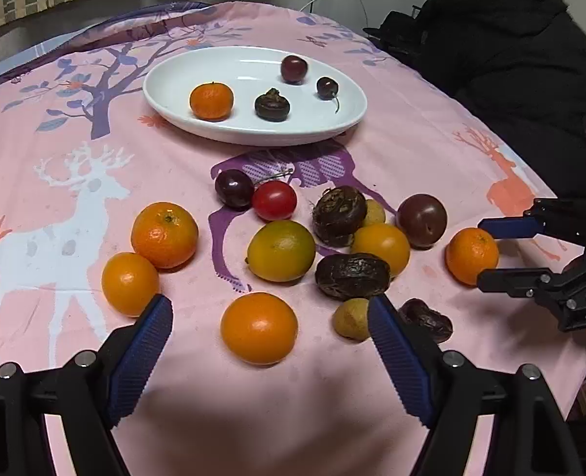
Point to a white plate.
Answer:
(175, 106)

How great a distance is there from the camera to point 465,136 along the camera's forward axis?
0.356 metres

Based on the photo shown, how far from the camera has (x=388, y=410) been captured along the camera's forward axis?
14.2cm

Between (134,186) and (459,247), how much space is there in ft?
0.835

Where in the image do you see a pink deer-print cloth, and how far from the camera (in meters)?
(44, 193), 0.187 meters

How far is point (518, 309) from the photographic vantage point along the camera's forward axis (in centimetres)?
19.5

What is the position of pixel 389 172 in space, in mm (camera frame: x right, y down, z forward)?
(95, -64, 279)

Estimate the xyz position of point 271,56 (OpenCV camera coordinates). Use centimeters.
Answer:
(-2.7, -26.2, 37.6)

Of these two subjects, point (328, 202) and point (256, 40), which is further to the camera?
point (256, 40)

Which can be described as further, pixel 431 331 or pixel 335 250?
pixel 335 250

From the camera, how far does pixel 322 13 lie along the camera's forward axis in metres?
1.044

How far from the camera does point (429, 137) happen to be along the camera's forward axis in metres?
0.337

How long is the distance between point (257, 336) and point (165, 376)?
57 mm

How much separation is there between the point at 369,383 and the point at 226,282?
0.104 m

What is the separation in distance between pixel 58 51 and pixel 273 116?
0.450 m

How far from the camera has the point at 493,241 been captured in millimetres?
195

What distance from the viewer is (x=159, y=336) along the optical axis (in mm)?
98

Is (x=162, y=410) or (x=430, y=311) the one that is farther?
(x=430, y=311)

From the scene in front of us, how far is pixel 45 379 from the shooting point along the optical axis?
58 mm
